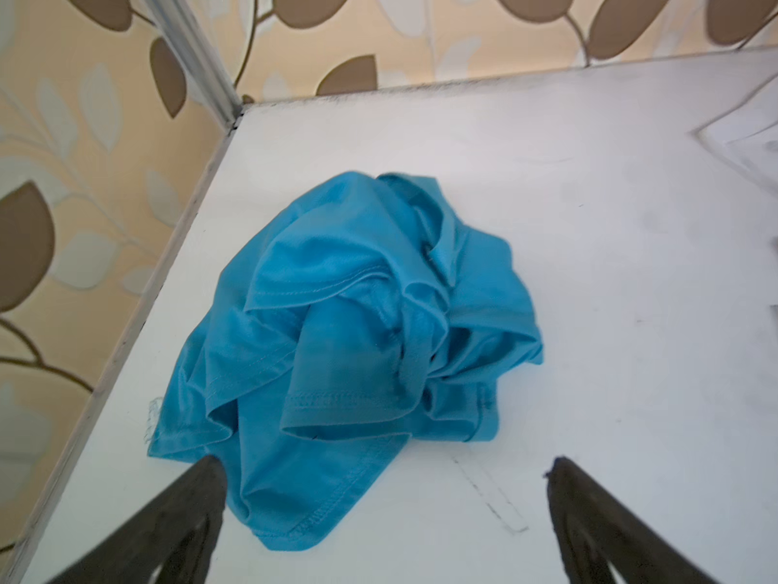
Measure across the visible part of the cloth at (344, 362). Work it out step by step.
True size ~ 19.8 cm
Edges: (229, 263), (432, 439)
Size in pixels = sqrt((432 - 229)**2 + (439 - 263)**2) = 269 px
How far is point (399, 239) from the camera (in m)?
0.187
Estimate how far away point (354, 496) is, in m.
0.219
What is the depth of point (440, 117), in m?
0.394
